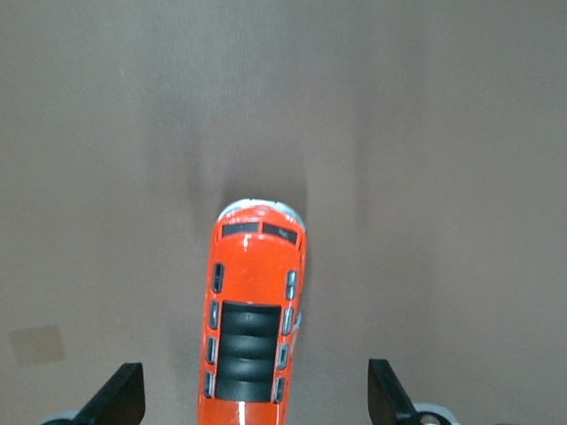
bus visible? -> Yep.
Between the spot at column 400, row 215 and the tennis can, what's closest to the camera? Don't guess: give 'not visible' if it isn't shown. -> not visible
